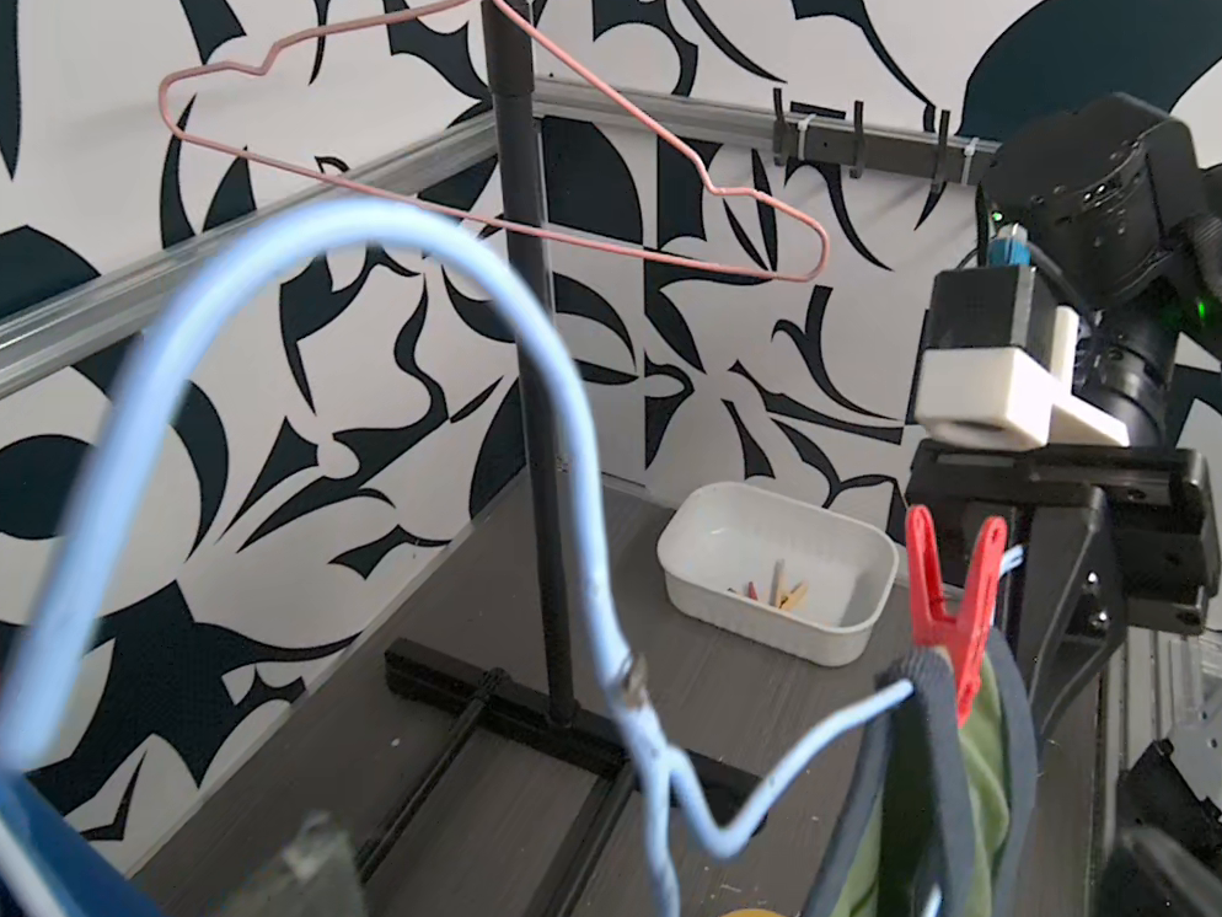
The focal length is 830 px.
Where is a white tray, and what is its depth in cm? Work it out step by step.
Pixel: (734, 527)
Edges: (664, 530), (883, 607)
Apparent size = sqrt((883 - 664)^2 + (607 - 530)^2) = 232 px
Real size ≈ 25.0 cm
Depth = focal length * real size / apparent size = 830 * 25.0 / 232 = 89.4 cm
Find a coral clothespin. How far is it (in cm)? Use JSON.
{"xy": [939, 631], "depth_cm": 23.0}
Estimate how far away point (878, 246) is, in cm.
83.0
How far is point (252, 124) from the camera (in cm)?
62.8
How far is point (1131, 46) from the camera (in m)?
0.672
